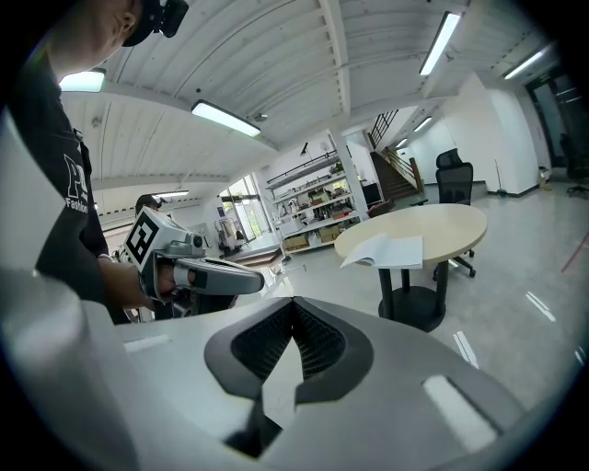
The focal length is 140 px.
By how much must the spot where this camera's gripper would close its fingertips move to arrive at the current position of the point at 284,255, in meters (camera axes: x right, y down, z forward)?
(-0.266, 0.522, 3.250)

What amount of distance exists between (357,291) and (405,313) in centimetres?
59.1

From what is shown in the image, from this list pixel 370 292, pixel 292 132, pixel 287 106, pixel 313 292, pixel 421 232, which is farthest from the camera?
pixel 292 132

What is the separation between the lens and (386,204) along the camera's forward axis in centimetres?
228.8

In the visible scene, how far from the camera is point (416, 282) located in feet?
3.619

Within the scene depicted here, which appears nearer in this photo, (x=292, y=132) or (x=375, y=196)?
(x=292, y=132)

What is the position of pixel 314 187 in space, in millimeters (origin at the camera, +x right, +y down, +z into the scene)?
(412, -1006, 3048)

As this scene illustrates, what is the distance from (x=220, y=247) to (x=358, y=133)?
10078 millimetres

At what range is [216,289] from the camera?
134 mm

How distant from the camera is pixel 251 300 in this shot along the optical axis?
2048 mm

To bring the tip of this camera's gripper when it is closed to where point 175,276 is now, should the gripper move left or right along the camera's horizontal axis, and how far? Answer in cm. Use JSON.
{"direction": "left", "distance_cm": 13.3}

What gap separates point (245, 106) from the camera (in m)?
1.670

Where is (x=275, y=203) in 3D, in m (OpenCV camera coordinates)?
(-0.495, -0.680, 3.323)

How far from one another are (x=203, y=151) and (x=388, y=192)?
6192mm

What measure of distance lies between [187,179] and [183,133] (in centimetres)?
155.9

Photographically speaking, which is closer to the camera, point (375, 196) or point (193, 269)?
point (193, 269)

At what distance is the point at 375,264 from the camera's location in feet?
1.634

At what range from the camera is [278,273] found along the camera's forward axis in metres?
2.726

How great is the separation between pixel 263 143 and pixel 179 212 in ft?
12.857

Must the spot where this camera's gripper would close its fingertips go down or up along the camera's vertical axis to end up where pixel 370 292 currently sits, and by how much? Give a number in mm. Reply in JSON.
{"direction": "down", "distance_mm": 596}

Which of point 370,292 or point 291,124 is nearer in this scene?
point 370,292

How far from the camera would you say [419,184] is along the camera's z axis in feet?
12.413

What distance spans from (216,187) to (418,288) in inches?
225.93

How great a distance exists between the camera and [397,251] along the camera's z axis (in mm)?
511

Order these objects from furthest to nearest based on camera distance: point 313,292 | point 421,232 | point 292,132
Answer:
point 292,132, point 313,292, point 421,232

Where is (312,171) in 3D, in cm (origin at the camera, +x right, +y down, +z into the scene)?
(39.3, -144.1, 316.8)

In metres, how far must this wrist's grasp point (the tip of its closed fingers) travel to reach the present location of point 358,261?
0.560
